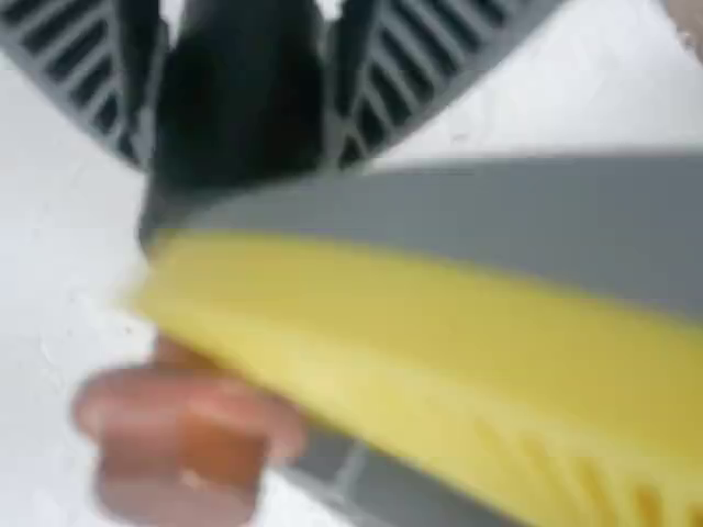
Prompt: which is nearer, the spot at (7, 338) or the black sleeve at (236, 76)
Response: black sleeve at (236, 76)

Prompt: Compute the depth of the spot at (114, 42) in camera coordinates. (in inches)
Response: 2.8

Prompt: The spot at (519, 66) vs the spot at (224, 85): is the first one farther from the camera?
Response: Yes

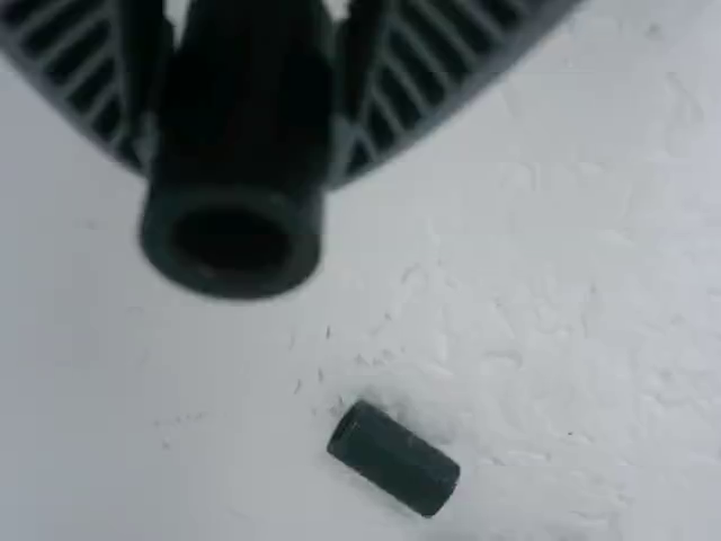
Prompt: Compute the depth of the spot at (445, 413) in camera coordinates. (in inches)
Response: 9.9

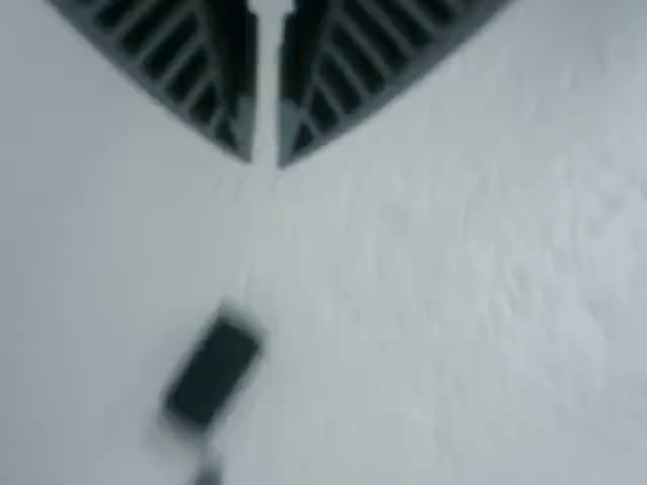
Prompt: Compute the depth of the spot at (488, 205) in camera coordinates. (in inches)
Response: 11.6

